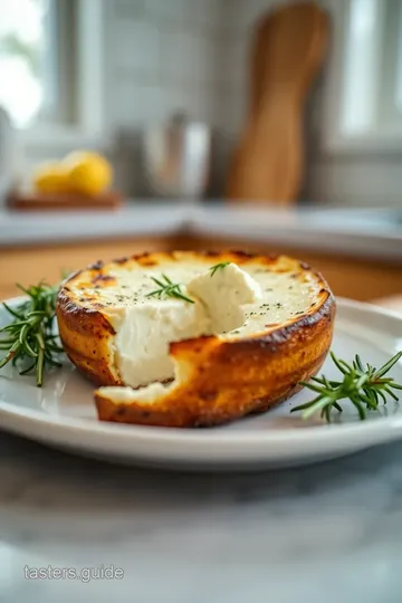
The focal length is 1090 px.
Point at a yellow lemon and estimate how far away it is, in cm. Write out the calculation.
Pixel: (88, 172)
Opposite edges: (64, 160), (109, 183)
Size in the image = √((109 - 64)² + (183 - 160)²) = 51 px
Real size ≈ 8.1 cm
Depth = focal length × real size / size in the image = 1090 × 8.1 / 51 = 173.1 cm
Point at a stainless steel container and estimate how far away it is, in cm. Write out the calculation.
Pixel: (178, 159)
Opposite edges: (173, 198), (182, 114)
Size in the image = √((182 - 173)² + (198 - 114)²) = 84 px
Real size ≈ 15.8 cm
Depth = focal length × real size / size in the image = 1090 × 15.8 / 84 = 205.0 cm
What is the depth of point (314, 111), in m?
2.058
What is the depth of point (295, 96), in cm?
201.6
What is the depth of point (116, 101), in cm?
211.2
